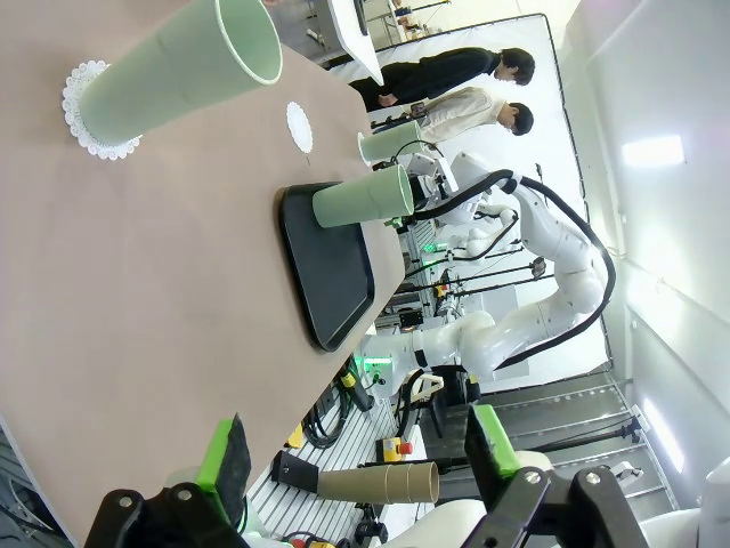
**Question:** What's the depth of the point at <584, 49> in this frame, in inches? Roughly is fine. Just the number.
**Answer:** 126

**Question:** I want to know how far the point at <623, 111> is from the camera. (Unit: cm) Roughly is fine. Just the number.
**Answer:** 288

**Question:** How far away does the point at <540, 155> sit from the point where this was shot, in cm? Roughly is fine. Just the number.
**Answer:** 369

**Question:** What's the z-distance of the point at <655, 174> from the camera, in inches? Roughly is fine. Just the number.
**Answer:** 104

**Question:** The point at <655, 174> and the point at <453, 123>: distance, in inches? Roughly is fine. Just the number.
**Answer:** 68

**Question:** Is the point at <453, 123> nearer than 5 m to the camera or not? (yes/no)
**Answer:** yes

